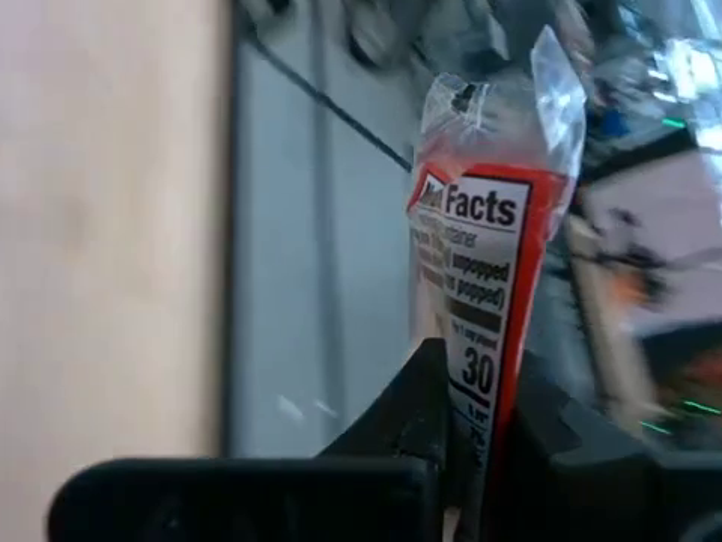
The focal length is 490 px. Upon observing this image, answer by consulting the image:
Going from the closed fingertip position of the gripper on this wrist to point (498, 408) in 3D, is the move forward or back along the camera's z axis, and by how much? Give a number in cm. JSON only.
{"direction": "back", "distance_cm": 3.6}

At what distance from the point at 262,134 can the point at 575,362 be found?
1922 millimetres

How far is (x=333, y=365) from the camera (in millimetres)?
1900

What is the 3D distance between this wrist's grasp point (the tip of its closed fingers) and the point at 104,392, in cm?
33.5

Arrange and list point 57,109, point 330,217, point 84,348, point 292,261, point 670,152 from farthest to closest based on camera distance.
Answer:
point 670,152, point 330,217, point 292,261, point 57,109, point 84,348

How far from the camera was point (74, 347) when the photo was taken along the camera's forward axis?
358mm

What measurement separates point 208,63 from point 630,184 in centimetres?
306.7

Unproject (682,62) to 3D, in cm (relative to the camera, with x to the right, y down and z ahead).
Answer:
(215.1, -139.8, 306.6)

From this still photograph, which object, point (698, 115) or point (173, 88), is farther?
point (698, 115)

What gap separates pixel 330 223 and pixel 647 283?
196.3 cm

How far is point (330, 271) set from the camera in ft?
6.73

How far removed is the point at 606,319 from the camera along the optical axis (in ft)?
9.13

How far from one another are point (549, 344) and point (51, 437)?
8.352 ft

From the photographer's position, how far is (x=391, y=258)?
2.50m

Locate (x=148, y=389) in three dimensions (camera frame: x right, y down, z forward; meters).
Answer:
(-0.163, 0.091, 0.389)

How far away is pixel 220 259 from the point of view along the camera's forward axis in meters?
0.48

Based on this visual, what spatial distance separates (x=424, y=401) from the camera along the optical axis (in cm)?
7.3

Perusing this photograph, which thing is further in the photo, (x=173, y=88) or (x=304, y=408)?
(x=304, y=408)

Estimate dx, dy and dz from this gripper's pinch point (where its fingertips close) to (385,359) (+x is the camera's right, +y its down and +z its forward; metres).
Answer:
(0.097, 0.379, 2.093)

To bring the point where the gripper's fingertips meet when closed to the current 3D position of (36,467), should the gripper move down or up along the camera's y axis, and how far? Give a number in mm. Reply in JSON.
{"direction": "down", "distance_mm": 104}

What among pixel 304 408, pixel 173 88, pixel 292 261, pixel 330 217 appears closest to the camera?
pixel 173 88

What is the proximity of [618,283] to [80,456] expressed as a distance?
9.942ft

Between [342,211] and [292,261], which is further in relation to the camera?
[342,211]

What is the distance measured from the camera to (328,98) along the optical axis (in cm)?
244.1

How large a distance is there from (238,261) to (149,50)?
0.735ft

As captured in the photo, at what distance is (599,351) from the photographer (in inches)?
101.65

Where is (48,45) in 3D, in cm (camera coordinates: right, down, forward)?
(-24.9, -18.1, 41.2)
